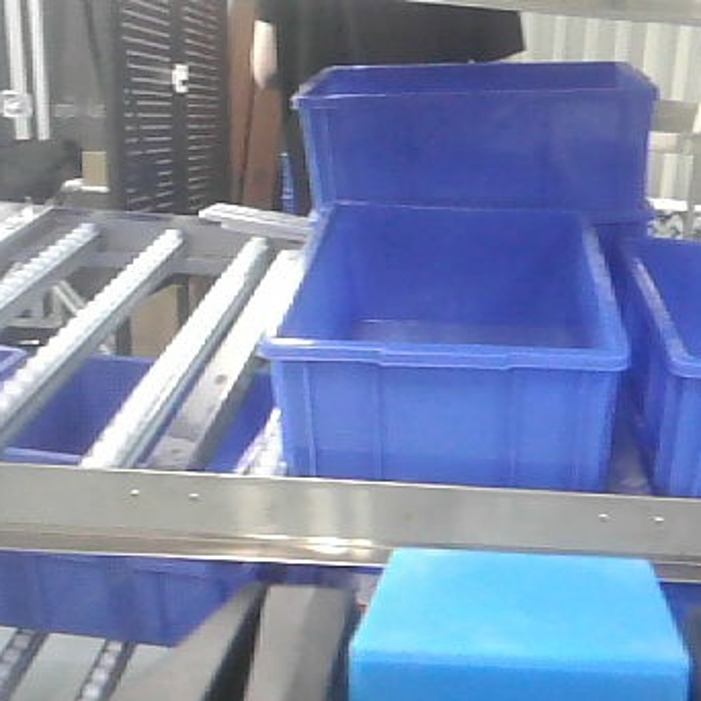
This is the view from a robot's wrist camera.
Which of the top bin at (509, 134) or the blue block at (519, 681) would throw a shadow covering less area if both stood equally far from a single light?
the blue block
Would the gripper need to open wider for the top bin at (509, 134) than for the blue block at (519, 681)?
yes
